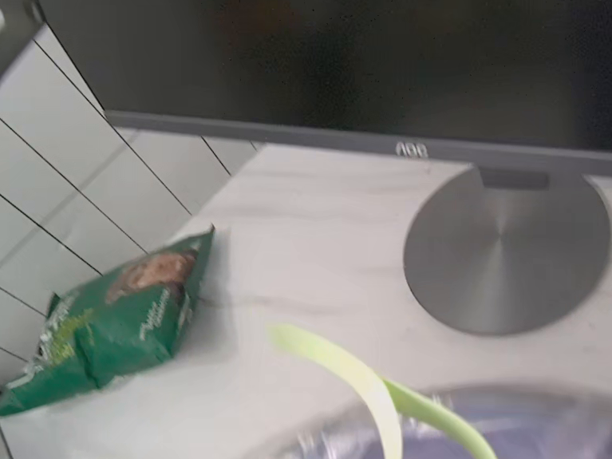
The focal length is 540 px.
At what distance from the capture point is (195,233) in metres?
0.756

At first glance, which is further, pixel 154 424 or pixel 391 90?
pixel 154 424

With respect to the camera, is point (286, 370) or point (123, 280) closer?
point (286, 370)

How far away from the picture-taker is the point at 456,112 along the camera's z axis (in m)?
0.313

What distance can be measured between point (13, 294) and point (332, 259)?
0.423 m

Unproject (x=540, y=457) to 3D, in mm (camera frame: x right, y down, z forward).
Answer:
(69, 63, 143)

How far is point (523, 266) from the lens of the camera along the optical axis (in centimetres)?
47.4

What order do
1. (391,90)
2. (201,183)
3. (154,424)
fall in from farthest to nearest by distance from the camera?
(201,183) → (154,424) → (391,90)

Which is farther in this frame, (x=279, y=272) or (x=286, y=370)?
(x=279, y=272)

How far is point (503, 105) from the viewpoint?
28.8 centimetres

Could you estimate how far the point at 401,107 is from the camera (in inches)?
13.46

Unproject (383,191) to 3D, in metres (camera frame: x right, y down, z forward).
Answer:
(0.096, -0.040, 0.638)

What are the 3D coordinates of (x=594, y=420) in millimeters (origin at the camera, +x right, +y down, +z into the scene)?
(81, 50, 135)

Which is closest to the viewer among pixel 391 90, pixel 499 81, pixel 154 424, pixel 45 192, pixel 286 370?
pixel 499 81

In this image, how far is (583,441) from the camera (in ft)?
0.441

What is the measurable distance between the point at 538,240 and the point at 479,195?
8.7 cm

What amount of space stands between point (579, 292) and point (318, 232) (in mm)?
309

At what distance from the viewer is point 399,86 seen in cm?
33.3

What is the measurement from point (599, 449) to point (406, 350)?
14.37 inches

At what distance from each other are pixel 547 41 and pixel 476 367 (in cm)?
28.3

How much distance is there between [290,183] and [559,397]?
1.970ft

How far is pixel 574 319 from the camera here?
0.430m

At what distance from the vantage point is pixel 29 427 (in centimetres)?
67.2
